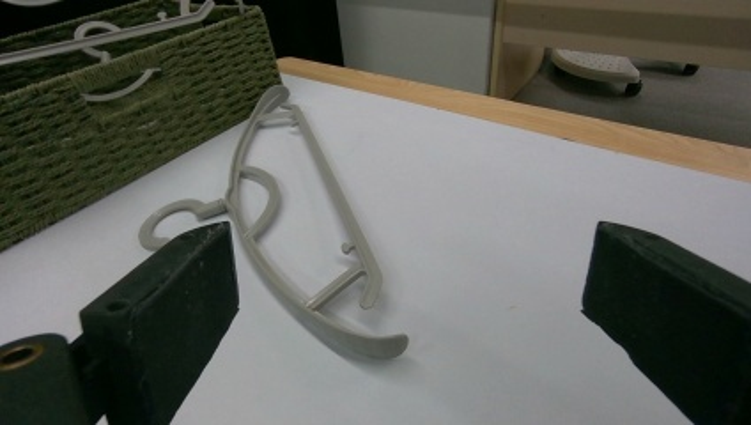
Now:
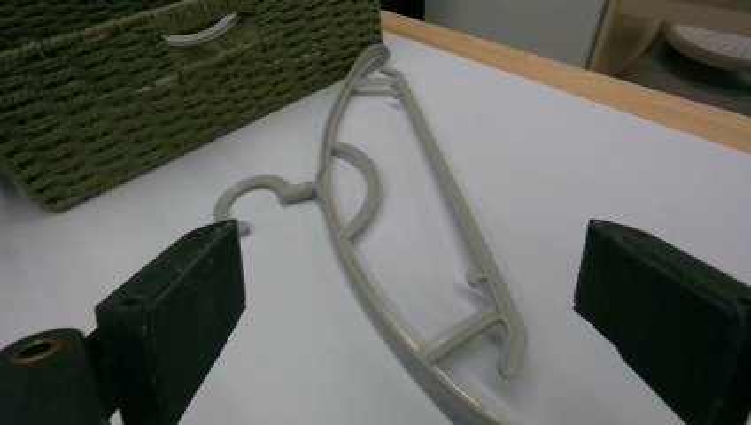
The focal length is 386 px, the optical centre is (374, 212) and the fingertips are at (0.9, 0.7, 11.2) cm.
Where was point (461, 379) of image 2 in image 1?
[336, 318]
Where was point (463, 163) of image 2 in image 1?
[347, 170]
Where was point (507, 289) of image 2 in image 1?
[370, 250]
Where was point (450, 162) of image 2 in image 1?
[337, 170]
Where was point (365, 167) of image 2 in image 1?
[267, 182]
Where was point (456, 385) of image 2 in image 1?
[330, 320]
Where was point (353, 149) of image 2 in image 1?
[258, 170]
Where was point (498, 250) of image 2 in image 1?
[370, 228]
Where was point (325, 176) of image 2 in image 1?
[234, 193]
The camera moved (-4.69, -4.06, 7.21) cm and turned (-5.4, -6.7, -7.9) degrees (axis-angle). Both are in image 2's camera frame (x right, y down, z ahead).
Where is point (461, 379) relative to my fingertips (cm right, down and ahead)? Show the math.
Same point in image 1: (336, 318)
Lens distortion: small
Without the rotation = (336, 318) rotated by (5.4, 6.7, 7.9) degrees = (370, 276)
Parallax in y = 276 - 379 = -103 px
Pixels from centre = 276 - 212 = 64 px
Depth = (focal length * move down - pixels from centre * move ahead) / parallax = (386 * (-4.06) - 64 * 7.21) / (-103) = (-1567.16 - 461.44) / (-103) = -2028.6 / (-103) = 19.7 cm
Right of the camera = (x - centre x) * depth / focal length = (461 - 374) * 19.7 / 386 = 4.4 cm
Down from the camera = (y - centre y) * depth / focal length = (379 - 212) * 19.7 / 386 = 8.5 cm
Offset = (right, down, depth) - fingertips = (4.4, 8.5, 19.7) - (0.9, 0.7, 11.2) = (3.5, 7.8, 8.5) cm
Between the fingers? no
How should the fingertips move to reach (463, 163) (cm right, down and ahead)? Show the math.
Same point in image 1: (347, 170)
Lens distortion: small
Without the rotation = (347, 170) rotated by (5.4, 6.7, 7.9) degrees = (401, 133)
Parallax in x = 401 - 463 = -62 px
Pixels from centre = 401 - 374 = 27 px
Depth = (focal length * move right - pixels from centre * move ahead) / parallax = (386 * (-4.69) - 27 * 7.21) / (-62) = (-1810.34 - 194.67) / (-62) = -2005.01 / (-62) = 32.3 cm
Right of the camera = (x - centre x) * depth / focal length = (463 - 374) * 32.3 / 386 = 7.4 cm
Down from the camera = (y - centre y) * depth / focal length = (163 - 212) * 32.3 / 386 = -4.1 cm
Offset = (right, down, depth) - fingertips = (7.4, -4.1, 32.3) - (0.9, 0.7, 11.2) = (6.5, -4.8, 21.1) cm
Between the fingers? no
